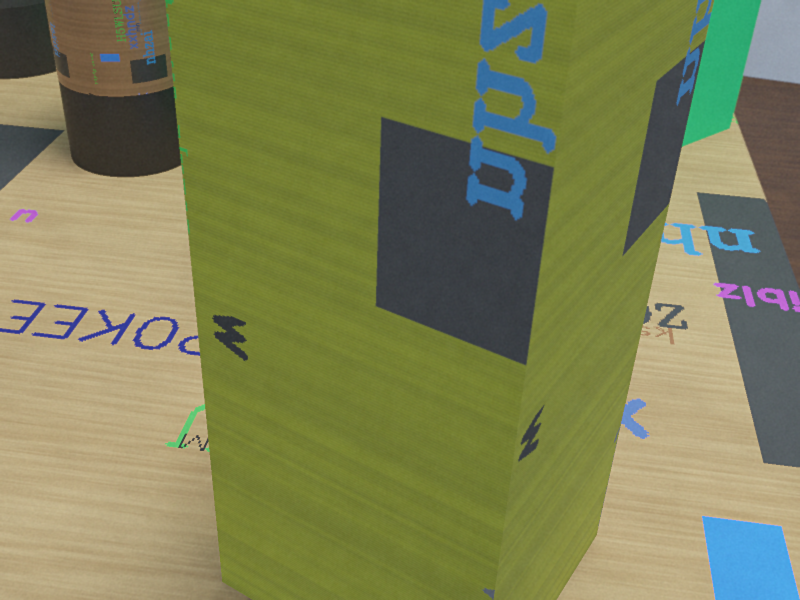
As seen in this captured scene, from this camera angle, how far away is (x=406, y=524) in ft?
0.660

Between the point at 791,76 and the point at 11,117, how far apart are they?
2.713 metres

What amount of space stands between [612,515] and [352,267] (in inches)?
5.75

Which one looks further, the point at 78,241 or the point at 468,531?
the point at 78,241

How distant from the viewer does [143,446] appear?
299mm

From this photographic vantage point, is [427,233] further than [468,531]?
No

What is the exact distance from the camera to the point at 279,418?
20.8 cm

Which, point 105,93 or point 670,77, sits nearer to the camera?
point 670,77

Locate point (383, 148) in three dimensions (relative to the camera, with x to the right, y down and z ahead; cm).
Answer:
(-0.3, -2.5, 15.8)

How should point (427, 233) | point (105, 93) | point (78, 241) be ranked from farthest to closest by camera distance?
1. point (105, 93)
2. point (78, 241)
3. point (427, 233)

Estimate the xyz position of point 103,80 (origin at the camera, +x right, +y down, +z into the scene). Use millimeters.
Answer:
(-130, -96, 422)

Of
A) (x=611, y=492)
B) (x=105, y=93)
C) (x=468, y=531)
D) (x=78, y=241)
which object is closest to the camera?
(x=468, y=531)

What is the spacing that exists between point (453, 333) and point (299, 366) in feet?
0.136

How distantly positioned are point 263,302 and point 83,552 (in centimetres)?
11.5

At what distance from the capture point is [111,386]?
0.322 meters

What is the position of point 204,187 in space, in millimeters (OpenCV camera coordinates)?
(-38, -22, 187)

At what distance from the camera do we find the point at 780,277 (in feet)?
1.302

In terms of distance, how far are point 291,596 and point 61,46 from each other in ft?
0.939

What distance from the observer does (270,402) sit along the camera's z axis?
20.7cm

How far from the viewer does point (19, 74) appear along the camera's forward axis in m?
0.543

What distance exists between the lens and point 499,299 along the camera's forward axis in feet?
0.524

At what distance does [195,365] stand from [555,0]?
9.13 inches

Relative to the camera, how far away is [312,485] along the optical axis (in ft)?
0.699
